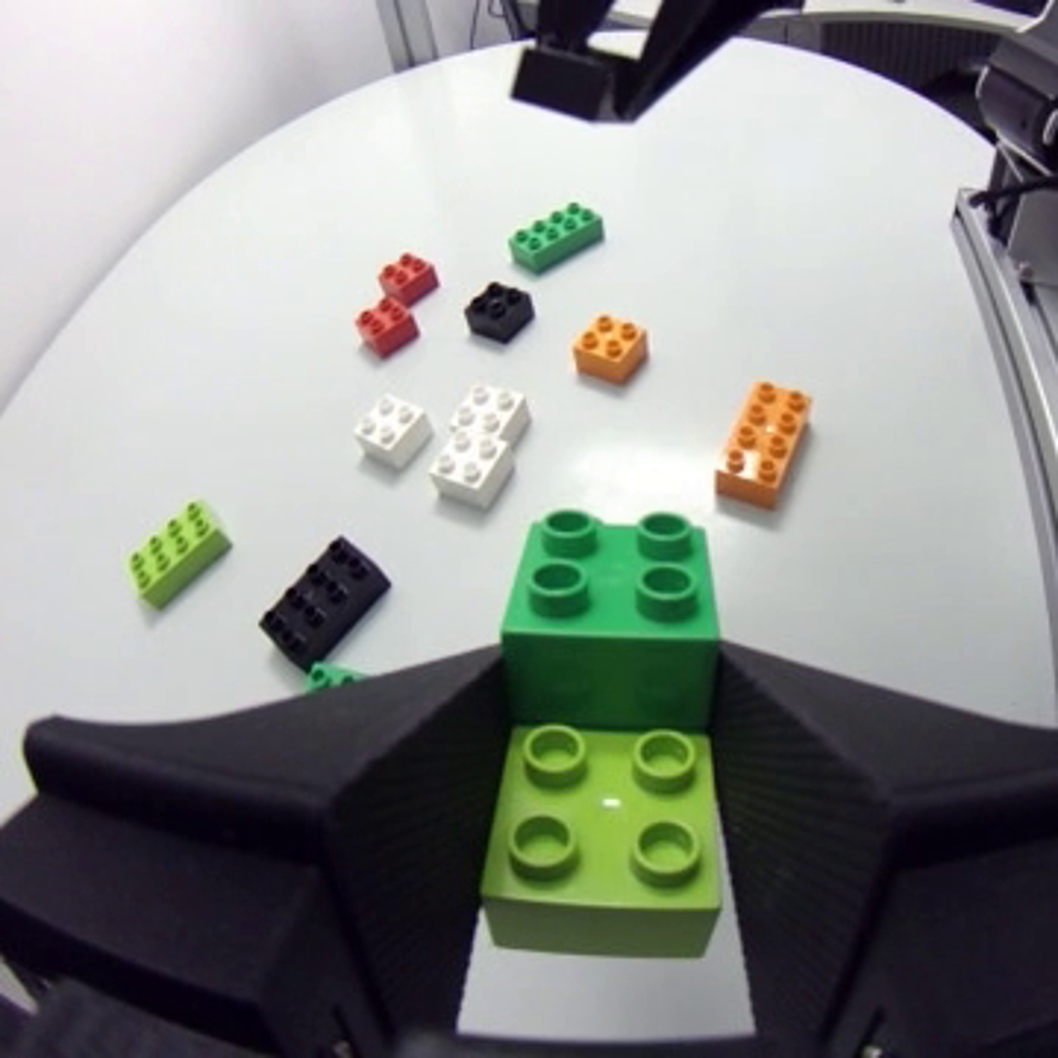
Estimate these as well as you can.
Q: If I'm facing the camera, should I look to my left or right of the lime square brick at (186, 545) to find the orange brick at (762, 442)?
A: Left
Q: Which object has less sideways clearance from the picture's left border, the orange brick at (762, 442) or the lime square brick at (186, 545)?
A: The lime square brick
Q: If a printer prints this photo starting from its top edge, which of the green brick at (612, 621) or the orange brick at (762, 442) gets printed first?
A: The orange brick
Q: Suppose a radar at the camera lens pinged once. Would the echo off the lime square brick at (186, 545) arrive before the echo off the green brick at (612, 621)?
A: No
